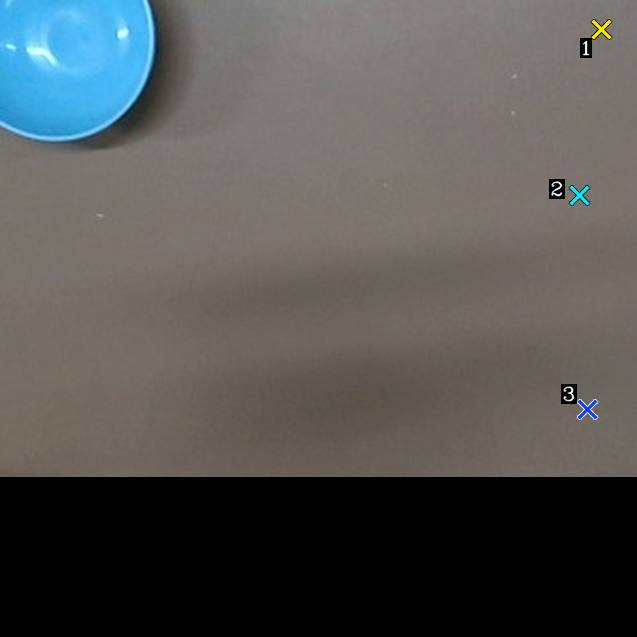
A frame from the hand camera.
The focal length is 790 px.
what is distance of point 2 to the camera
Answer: Around 54.7 cm.
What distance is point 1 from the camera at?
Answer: Around 52.5 cm.
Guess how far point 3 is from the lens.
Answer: Around 57.7 cm.
